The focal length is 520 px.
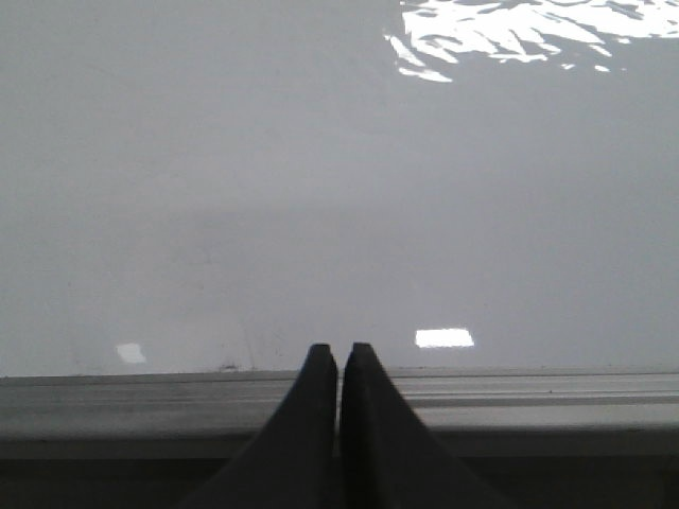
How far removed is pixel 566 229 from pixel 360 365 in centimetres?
9.7

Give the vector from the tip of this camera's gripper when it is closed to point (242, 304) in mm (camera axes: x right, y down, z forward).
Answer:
(-32, -10, 56)

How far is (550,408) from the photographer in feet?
0.529

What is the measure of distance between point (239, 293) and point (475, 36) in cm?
11.8

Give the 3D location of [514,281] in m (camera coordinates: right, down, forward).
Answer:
(0.055, 0.015, 0.165)

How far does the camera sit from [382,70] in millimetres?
177

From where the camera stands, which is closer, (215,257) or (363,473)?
(363,473)

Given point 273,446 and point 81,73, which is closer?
point 273,446

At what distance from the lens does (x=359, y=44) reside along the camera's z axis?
0.177 m

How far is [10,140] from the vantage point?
18.3 cm

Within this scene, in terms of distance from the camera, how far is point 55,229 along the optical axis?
0.587 ft

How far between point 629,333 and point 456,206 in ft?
0.211

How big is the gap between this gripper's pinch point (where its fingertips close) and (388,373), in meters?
0.053

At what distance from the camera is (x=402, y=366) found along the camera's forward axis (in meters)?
0.166

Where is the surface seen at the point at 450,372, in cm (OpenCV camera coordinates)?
(3.5, 4.4, 16.4)

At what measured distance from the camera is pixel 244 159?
17.6cm

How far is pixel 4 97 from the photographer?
18.4cm

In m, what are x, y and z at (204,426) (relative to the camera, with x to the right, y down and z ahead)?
(-0.044, 0.062, 0.169)

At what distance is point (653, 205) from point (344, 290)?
101 millimetres

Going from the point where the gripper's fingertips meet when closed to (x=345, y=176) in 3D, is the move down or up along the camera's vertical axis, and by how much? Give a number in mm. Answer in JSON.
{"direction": "up", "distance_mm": 52}

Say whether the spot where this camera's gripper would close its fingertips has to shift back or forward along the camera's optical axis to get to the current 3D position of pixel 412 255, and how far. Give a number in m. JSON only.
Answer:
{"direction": "forward", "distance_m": 0.052}

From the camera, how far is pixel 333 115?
17.5 centimetres

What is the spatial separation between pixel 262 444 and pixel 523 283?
0.114 metres

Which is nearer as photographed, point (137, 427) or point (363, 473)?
point (363, 473)
